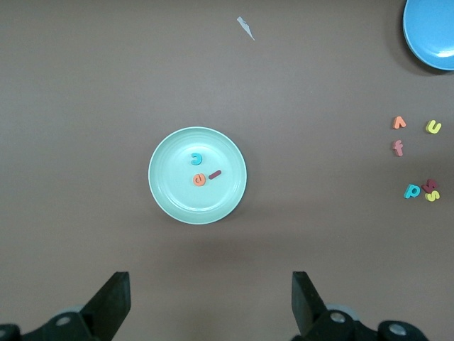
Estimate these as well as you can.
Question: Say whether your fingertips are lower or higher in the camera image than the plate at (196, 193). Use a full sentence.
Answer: In the camera image, the fingertips appear lower than the plate at (196, 193).

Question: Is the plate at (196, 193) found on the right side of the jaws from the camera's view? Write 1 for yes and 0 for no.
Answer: 0

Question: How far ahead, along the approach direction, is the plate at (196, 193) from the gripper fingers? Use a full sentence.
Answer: Measured along the approach axis, the fingertips are short of the plate at (196, 193) by 40.9 cm.

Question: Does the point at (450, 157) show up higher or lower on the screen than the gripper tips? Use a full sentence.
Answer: In the frame, the point at (450, 157) appears higher than the gripper tips.

